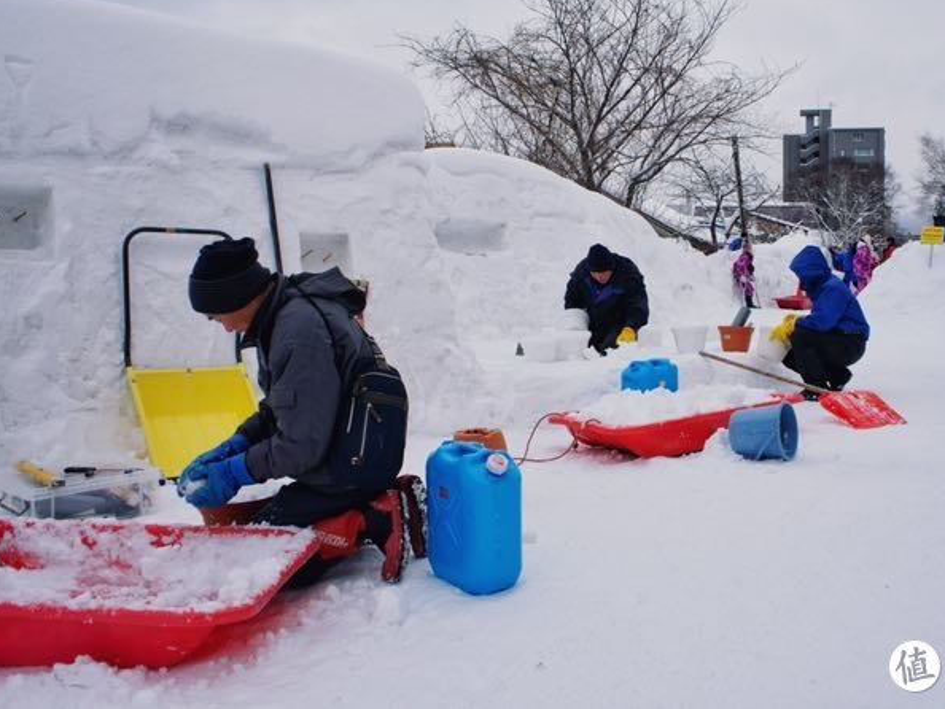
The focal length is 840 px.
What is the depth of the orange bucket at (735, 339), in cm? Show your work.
Opposite edges: (717, 329), (754, 329)
True span ≈ 30.2 cm
Span in pixels = 754 − 717 = 37 px
Distance = focal length × true span / span in pixels = 840 × 30.2 / 37 = 685.6 cm
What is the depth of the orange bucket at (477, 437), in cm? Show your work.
Opposite edges: (453, 435), (506, 440)
True span ≈ 24.5 cm
Span in pixels = √((506 − 453)² + (440 − 435)²) = 53 px
Distance = focal length × true span / span in pixels = 840 × 24.5 / 53 = 388.3 cm
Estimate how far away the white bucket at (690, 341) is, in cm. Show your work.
Opposite edges: (672, 332), (708, 332)
True span ≈ 28.6 cm
Span in pixels = 708 − 672 = 36 px
Distance = focal length × true span / span in pixels = 840 × 28.6 / 36 = 667.3 cm
